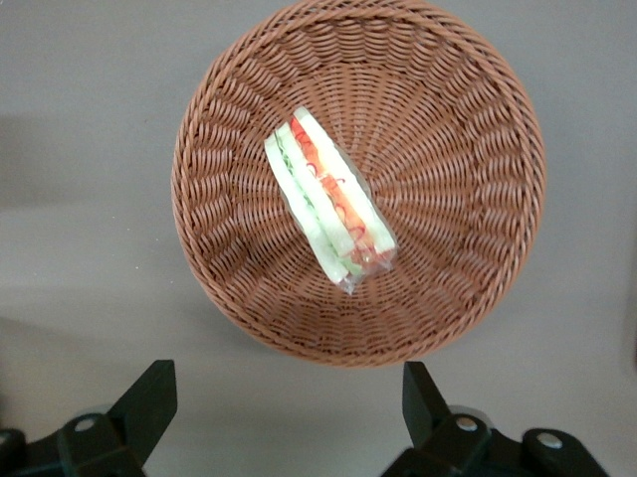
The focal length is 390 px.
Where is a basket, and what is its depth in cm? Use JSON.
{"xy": [468, 288], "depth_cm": 33.2}
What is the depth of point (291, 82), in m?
0.326
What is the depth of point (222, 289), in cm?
32.3
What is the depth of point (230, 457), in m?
0.418
